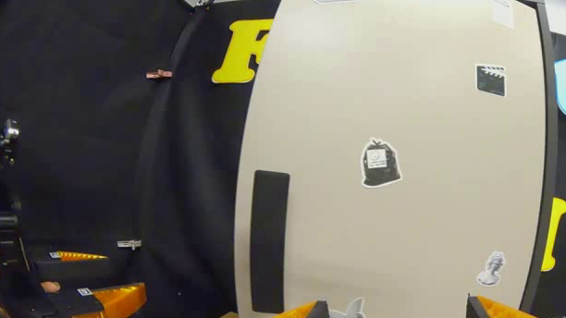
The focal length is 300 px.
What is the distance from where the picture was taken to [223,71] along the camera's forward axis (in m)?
1.034

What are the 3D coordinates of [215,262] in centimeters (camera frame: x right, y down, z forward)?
(-24.1, 36.4, 90.6)

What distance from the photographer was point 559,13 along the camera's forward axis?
0.663 m

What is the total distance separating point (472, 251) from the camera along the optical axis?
0.250 metres

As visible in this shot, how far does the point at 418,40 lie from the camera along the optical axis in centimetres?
27.1

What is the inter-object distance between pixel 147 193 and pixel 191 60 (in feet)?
1.883

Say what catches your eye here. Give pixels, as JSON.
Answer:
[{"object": "cabinet door", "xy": [391, 200]}]

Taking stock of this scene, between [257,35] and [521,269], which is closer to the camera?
[521,269]

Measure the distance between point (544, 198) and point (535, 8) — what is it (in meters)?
0.316

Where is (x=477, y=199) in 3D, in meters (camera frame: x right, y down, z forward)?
(0.196, 0.048, 0.252)

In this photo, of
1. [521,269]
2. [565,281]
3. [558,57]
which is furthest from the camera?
[558,57]

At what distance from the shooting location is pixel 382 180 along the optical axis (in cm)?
26.6

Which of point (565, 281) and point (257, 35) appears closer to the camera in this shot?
point (565, 281)

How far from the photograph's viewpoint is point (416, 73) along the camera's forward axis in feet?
0.880

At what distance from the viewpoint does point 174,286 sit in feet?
3.103

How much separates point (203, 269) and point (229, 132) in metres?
0.511

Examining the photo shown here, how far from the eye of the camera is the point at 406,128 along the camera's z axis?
266 mm

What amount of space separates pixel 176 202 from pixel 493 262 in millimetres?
951
